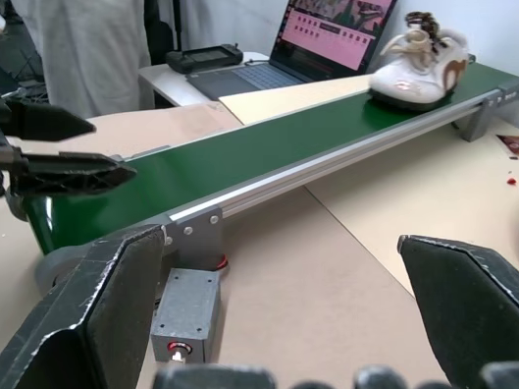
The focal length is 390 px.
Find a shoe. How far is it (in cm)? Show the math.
Pixel: (427, 69)
Opposite edges: (395, 105), (444, 29)
Size in the image = √((444 − 395)² + (105 − 29)²) = 90 px
Physical size ≈ 11.1 cm
Depth = focal length × physical size ÷ size in the image = 390 × 11.1 ÷ 90 = 48.1 cm
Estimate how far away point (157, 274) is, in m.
0.097
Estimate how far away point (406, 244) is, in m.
0.102
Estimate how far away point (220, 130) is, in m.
0.525
